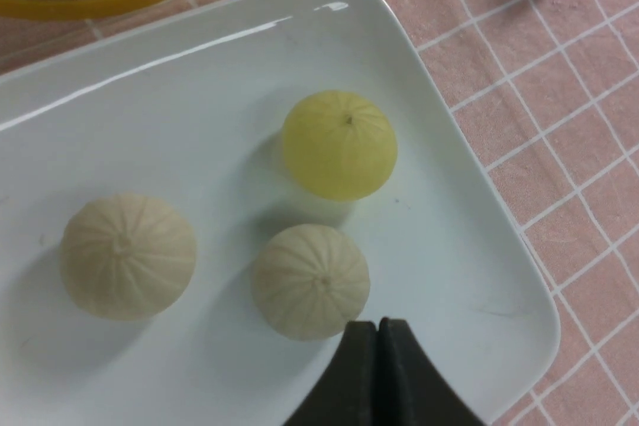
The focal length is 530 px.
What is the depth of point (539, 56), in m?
0.346
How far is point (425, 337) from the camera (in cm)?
26.8
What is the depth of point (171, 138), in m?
0.249
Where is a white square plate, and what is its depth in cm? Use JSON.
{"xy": [475, 266], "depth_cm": 28.0}
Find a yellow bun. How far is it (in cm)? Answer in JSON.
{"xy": [340, 144], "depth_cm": 23.4}
